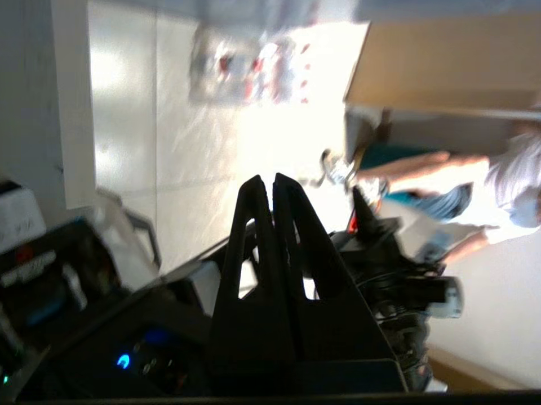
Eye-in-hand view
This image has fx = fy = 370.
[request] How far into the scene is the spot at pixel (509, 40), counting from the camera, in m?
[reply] 1.613
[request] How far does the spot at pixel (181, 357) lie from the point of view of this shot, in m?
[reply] 0.475
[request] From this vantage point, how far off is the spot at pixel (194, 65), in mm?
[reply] 1208
